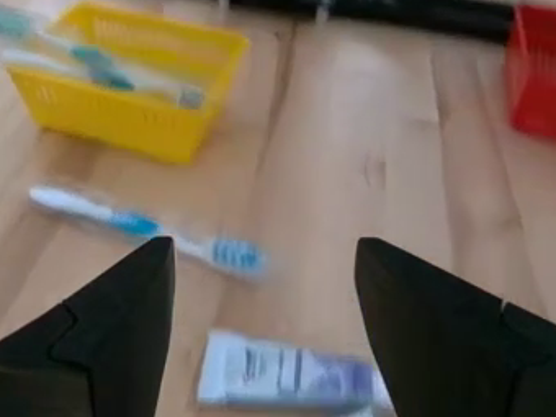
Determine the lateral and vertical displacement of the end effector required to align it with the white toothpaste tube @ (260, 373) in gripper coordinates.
right by 0.9 cm, down by 12.3 cm
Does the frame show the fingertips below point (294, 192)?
yes
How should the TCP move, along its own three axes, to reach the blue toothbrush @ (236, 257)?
left by 0.2 cm, down by 9.3 cm, forward by 17.2 cm
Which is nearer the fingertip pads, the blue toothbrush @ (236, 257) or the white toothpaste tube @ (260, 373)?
white toothpaste tube
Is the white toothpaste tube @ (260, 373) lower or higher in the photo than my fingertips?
lower
